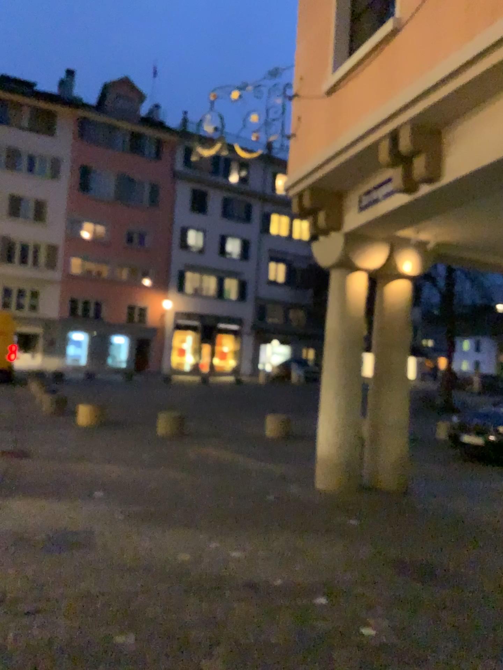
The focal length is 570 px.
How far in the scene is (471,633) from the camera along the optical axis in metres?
3.00

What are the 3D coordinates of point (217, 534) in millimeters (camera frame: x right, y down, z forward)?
(-261, 1629, 4465)

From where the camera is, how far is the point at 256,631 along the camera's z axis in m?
2.89

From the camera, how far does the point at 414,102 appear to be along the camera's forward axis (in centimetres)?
453

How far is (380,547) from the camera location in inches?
170

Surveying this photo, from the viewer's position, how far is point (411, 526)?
4910 millimetres

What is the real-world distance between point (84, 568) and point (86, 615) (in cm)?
69

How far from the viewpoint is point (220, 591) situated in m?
3.34

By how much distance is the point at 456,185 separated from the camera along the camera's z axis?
449 cm

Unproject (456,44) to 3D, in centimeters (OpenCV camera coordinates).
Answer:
(149, -206, 412)

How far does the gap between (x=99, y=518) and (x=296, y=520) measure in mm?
1672

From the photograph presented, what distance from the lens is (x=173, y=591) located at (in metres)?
3.29

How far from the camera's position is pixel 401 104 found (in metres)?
4.74

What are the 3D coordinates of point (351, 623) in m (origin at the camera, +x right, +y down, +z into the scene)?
(0.54, 1.58, 3.03)
